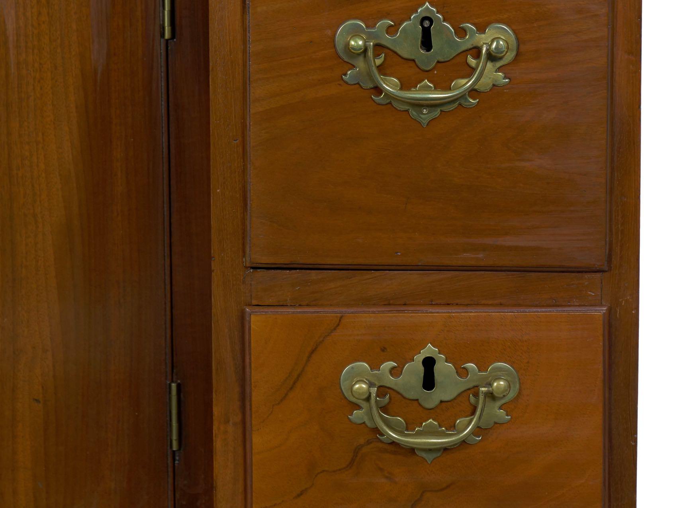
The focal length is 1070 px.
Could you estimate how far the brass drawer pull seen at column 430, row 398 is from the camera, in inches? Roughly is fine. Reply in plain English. The camera is 24 inches from the brass drawer pull seen at column 430, row 398.
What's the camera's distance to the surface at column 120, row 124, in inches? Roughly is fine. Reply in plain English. 29 inches from the camera.
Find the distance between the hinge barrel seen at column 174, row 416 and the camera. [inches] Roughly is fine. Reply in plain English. 29 inches, roughly.
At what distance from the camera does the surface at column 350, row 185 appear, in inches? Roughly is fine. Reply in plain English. Maybe 24 inches.
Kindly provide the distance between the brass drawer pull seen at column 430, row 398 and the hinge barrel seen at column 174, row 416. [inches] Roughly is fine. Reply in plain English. I get 8 inches.
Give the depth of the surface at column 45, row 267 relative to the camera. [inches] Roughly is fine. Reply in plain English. About 28 inches.
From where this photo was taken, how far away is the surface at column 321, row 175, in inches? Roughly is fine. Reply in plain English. That's 24 inches.
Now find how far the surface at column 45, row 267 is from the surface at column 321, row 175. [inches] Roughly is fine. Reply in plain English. Roughly 9 inches in a straight line.
